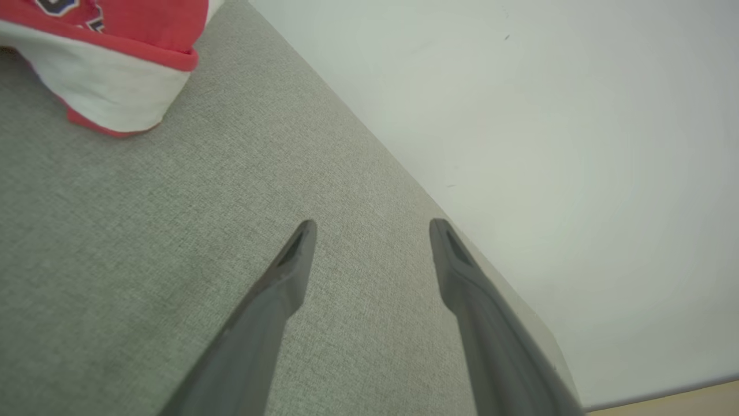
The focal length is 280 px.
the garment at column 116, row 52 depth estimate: 114 mm
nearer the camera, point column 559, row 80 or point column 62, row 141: point column 62, row 141
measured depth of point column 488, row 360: 63 mm
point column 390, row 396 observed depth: 201 mm
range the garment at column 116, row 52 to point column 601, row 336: 1265 mm
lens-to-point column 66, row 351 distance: 102 mm
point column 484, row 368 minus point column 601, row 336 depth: -831 mm
